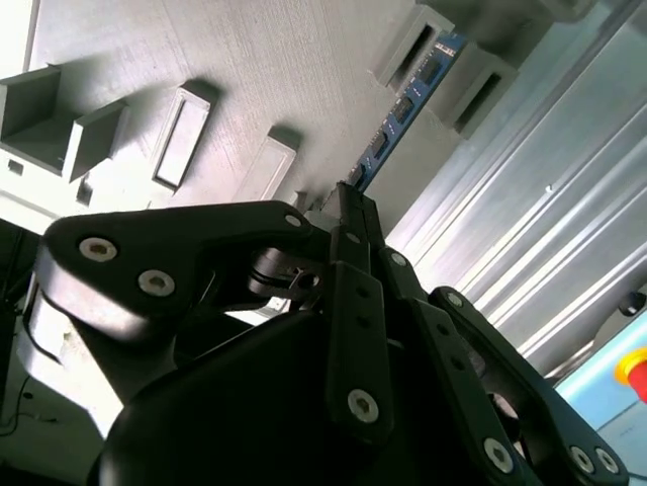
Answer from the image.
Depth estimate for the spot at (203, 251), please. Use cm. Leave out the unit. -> 8.8
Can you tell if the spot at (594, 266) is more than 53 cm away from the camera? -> No.
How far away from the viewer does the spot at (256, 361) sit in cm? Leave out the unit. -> 7.3
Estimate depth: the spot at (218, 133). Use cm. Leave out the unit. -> 21.1
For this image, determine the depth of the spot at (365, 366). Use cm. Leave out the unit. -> 7.5
